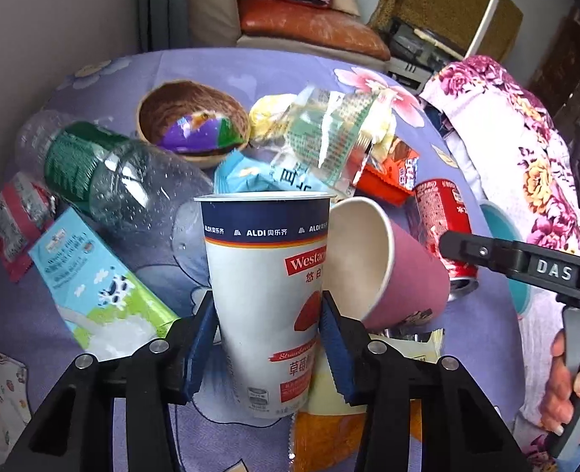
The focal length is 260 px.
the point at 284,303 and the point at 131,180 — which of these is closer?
the point at 284,303

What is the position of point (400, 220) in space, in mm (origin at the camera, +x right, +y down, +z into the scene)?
(104, -14, 227)

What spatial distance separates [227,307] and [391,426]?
0.231ft

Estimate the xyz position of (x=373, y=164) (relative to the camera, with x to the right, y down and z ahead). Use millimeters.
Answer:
(67, -56, 194)

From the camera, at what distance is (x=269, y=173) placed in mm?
167

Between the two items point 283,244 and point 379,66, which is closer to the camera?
point 283,244

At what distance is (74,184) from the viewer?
0.114 metres

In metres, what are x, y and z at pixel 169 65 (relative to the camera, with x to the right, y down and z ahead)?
(-0.158, -0.233, 0.267)

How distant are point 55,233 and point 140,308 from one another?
87 millimetres

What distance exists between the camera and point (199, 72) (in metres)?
0.269

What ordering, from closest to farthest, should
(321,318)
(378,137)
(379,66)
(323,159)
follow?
(321,318), (323,159), (378,137), (379,66)

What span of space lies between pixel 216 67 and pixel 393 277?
1.087ft

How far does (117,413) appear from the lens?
0.106 m

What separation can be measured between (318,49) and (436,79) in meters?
0.455

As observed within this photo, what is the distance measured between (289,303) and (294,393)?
0.053m

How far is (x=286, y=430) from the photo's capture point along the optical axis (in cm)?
12.8

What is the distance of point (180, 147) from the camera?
17.8 cm

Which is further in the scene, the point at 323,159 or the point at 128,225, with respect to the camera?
the point at 323,159

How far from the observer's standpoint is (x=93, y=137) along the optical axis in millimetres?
119

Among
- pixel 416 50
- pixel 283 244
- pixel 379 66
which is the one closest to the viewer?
pixel 283 244

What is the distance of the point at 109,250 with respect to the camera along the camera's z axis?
117 mm

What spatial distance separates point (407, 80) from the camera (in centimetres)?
118.6

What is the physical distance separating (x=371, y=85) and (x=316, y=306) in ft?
1.219
